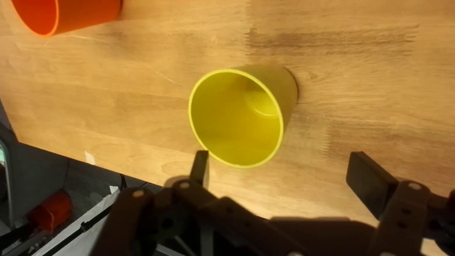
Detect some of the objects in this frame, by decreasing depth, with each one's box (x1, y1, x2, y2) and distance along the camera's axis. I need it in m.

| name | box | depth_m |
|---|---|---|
| red plastic object | [28, 191, 73, 234] | 2.062 |
| yellow cup | [189, 65, 297, 167] | 0.266 |

